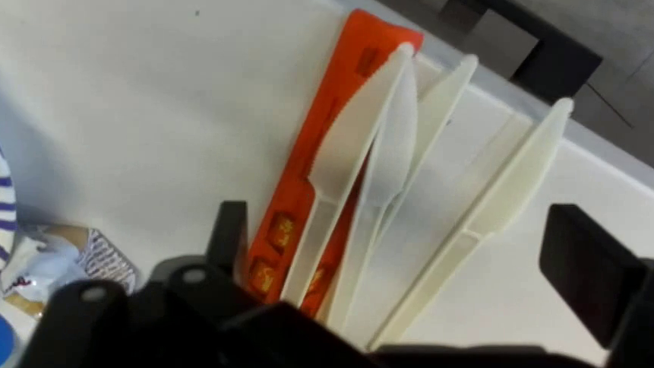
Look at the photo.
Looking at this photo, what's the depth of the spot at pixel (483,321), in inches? about 10.7in
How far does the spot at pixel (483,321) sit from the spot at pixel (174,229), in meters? about 0.152m
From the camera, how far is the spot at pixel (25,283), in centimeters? about 22.4cm
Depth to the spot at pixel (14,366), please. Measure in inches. about 11.7in
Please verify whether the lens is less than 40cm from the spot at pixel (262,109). yes
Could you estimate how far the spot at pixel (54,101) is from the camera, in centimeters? about 22.3cm
